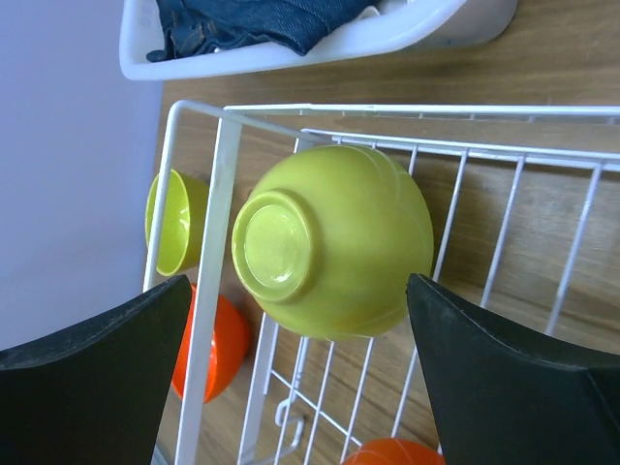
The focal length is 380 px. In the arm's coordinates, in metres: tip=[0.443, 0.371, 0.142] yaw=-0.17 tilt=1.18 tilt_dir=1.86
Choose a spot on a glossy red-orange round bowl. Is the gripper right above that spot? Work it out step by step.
Glossy red-orange round bowl: pixel (231, 329)
Where the gripper would land: (334, 283)
Gap right in the picture ≈ -0.185 m
Gap up in the picture ≈ -0.043 m
Picture right, in the arm's axes = (cos(yaw), sin(yaw)) = (cos(-0.17), sin(-0.17)) = (0.986, -0.169)
Picture up, in the arm's axes = (-sin(yaw), cos(yaw)) = (0.169, 0.986)
Move = gap right * picture right + gap up * picture up = -0.185 * (0.986, -0.169) + (-0.043) * (0.169, 0.986) = (-0.190, -0.011) m
New position = tip + move = (0.443, 0.371) + (-0.190, -0.011) = (0.253, 0.360) m
Length of the move = sqrt((-0.190)^2 + (-0.011)^2) = 0.190 m
Lined up (within 0.02 m)? 0.190 >= 0.02, so no
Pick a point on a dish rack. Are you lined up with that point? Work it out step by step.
Dish rack: pixel (599, 162)
Where the gripper would land: (334, 283)
Gap right in the picture ≈ 0.088 m
Gap up in the picture ≈ 0.043 m
Picture right, in the arm's axes = (cos(yaw), sin(yaw)) = (cos(-0.17), sin(-0.17)) = (0.986, -0.169)
Picture up, in the arm's axes = (-sin(yaw), cos(yaw)) = (0.169, 0.986)
Move = gap right * picture right + gap up * picture up = 0.088 * (0.986, -0.169) + 0.043 * (0.169, 0.986) = (0.094, 0.028) m
New position = tip + move = (0.443, 0.371) + (0.094, 0.028) = (0.537, 0.399) m
Length of the move = sqrt(0.094^2 + 0.028^2) = 0.098 m
Lined up (within 0.02 m)? 0.098 >= 0.02, so no
